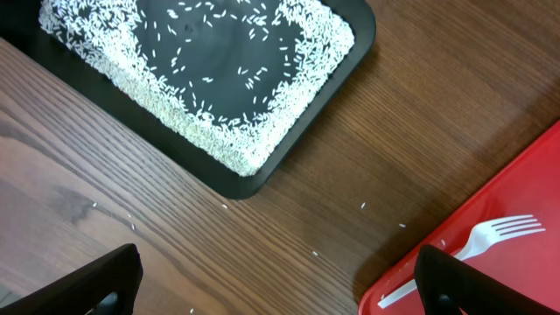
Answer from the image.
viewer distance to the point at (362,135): 260 millimeters.
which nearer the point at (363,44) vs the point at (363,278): The point at (363,44).
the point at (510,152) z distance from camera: 251 millimeters.
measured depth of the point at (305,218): 288 millimeters.
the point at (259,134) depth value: 266 millimeters.
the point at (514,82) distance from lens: 236 millimeters.
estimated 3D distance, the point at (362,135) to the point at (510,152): 132 millimeters.
